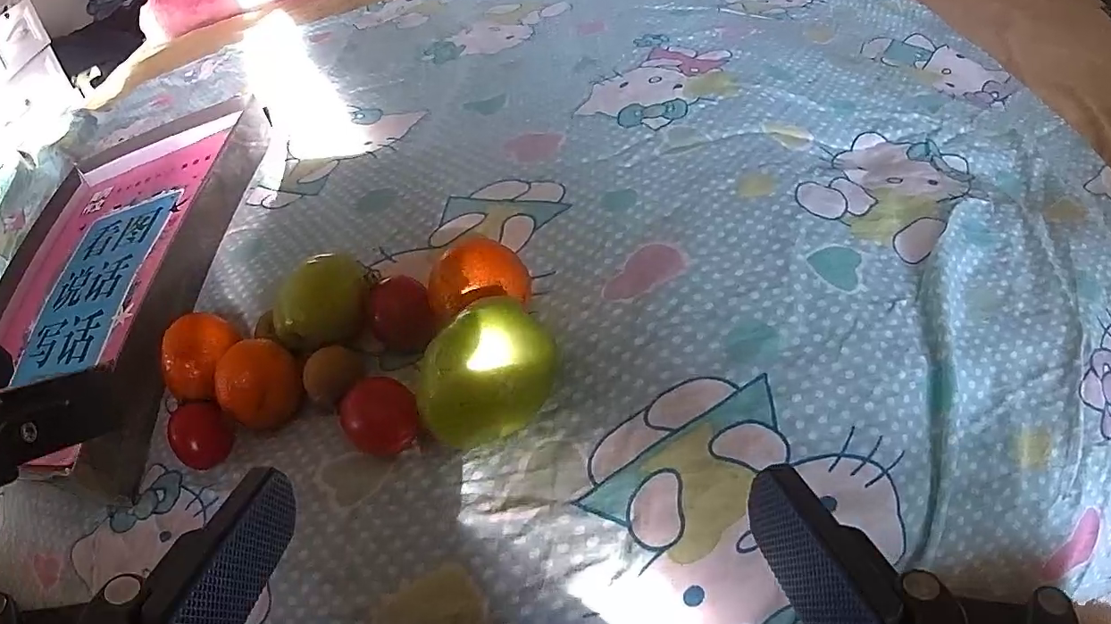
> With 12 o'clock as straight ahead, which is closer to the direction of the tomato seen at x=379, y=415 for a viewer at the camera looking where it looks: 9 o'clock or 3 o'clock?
9 o'clock
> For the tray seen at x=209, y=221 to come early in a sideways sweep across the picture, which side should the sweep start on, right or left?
left
